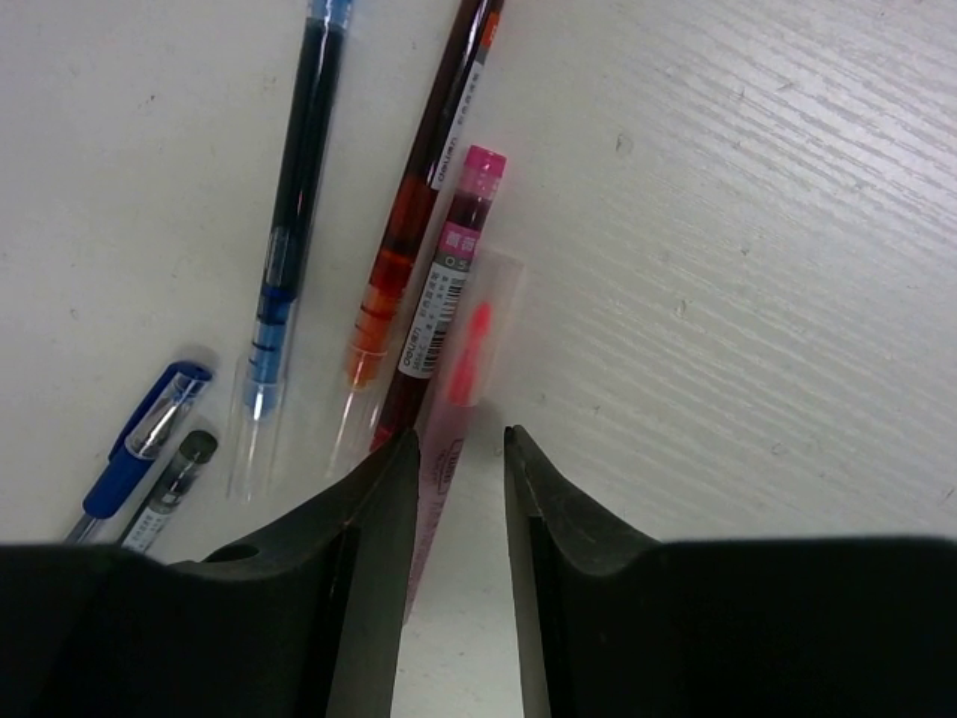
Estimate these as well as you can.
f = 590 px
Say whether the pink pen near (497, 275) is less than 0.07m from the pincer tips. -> Yes
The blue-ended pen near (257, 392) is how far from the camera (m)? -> 0.167m
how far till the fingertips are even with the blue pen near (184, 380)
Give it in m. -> 0.024m
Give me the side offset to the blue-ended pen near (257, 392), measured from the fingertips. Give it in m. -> Left: 0.058m
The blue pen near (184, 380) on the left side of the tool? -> Yes
